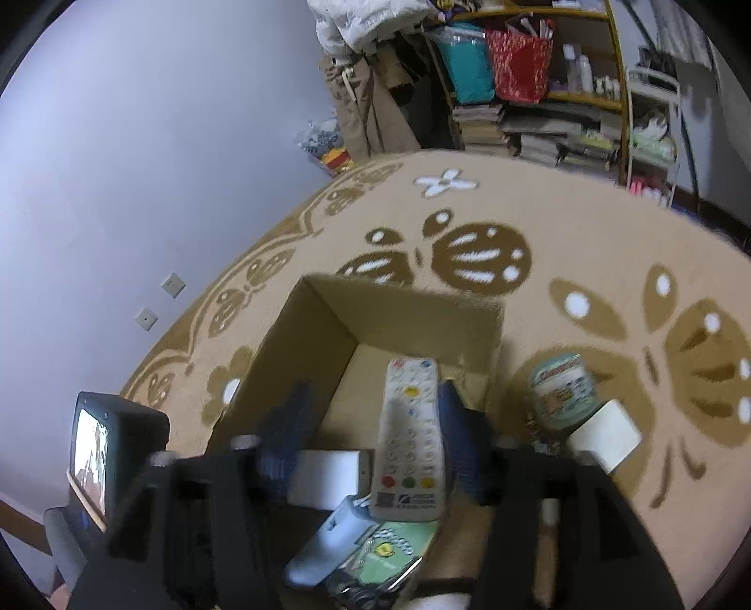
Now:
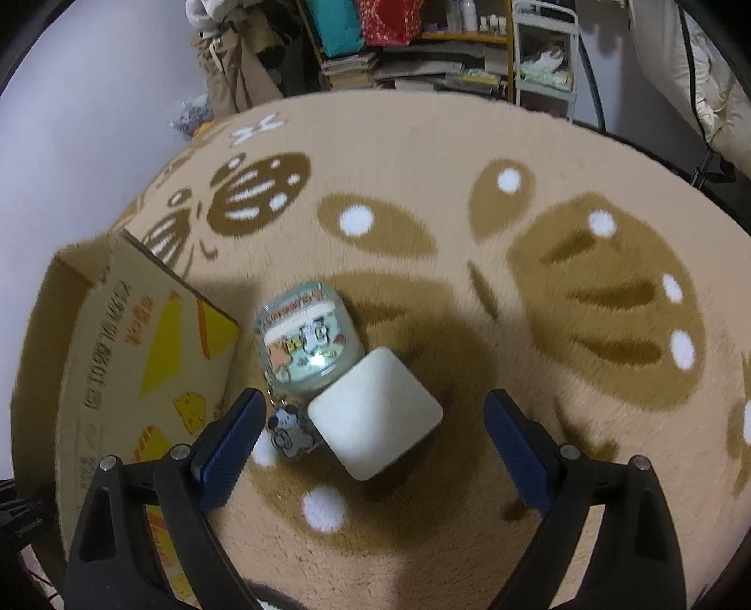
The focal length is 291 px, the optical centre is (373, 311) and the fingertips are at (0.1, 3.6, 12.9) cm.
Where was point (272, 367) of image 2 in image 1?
[549, 409]
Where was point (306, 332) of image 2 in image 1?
[573, 388]
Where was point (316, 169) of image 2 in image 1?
[535, 249]
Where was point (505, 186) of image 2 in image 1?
[661, 289]
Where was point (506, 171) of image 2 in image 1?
[661, 276]
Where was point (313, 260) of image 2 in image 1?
[552, 332]
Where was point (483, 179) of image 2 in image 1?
[648, 282]
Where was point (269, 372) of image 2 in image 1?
[544, 413]
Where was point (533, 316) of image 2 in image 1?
[675, 385]
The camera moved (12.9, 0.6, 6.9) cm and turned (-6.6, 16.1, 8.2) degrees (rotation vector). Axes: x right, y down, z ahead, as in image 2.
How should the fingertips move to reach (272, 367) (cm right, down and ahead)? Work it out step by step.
In image 1: (549, 409)
Lens distortion: too large to triangulate
Depth ≈ 13.7 cm
Right of the camera ≈ -5.1 cm
Down from the camera ≈ 2.8 cm
From the fingertips = (right, down, depth) - fingertips = (-5.1, 2.8, 13.7) - (0.1, 3.6, 12.9) = (-5.2, -0.8, 0.8) cm
Is that point where the fingertips would close? no
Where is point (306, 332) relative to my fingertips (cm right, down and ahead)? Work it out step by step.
In image 1: (573, 388)
Lens distortion: too large to triangulate
Depth ≈ 13.9 cm
Right of the camera = (x - centre x) × depth / focal length = (306 - 373) × 13.9 / 291 = -3.2 cm
Down from the camera = (y - centre y) × depth / focal length = (332 - 311) × 13.9 / 291 = 1.0 cm
From the fingertips = (right, down, depth) - fingertips = (-3.2, 1.0, 13.9) - (0.1, 3.6, 12.9) = (-3.3, -2.6, 1.0) cm
Is that point where the fingertips would close? no
